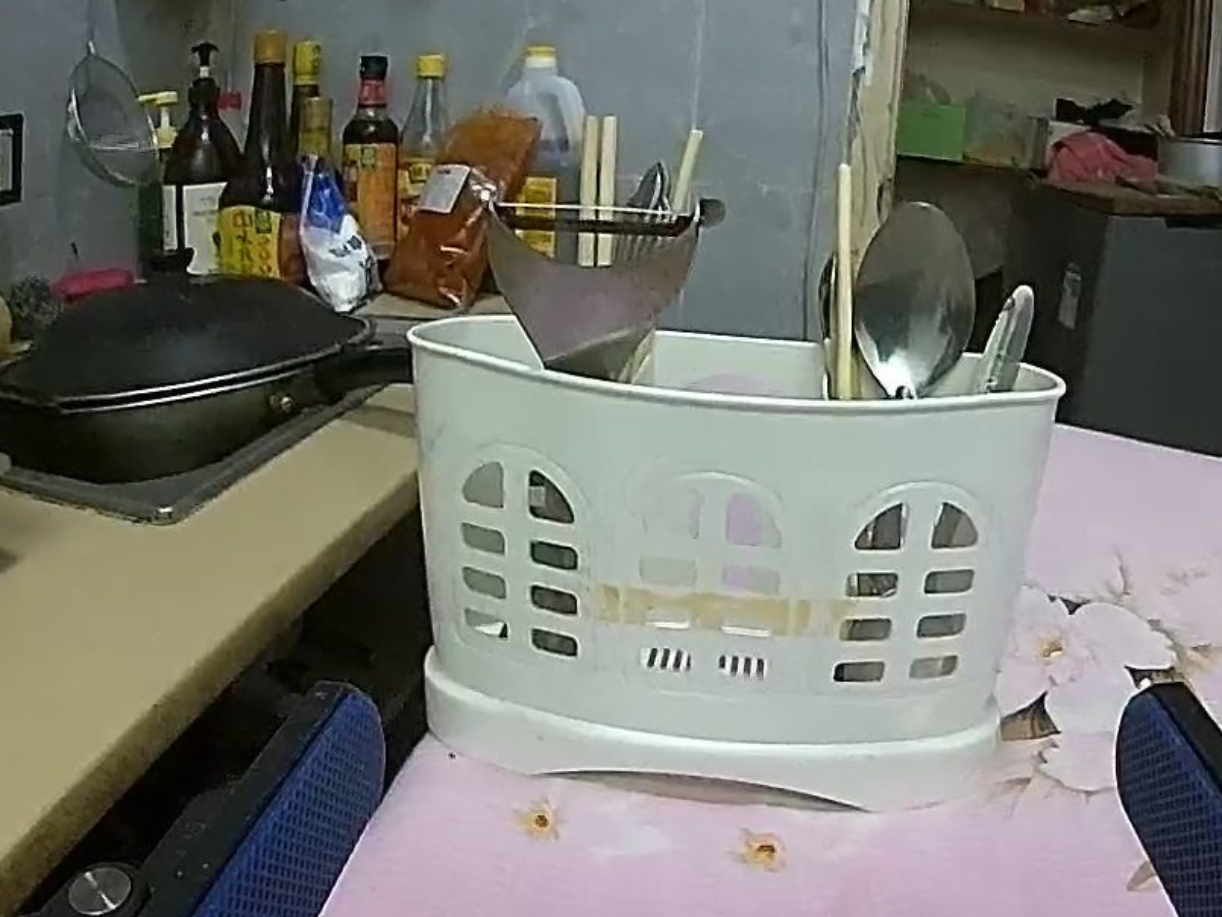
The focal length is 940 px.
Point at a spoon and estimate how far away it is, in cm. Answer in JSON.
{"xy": [916, 290], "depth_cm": 27.9}
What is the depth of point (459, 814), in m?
0.246
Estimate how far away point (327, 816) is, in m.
0.087
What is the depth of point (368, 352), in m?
0.525
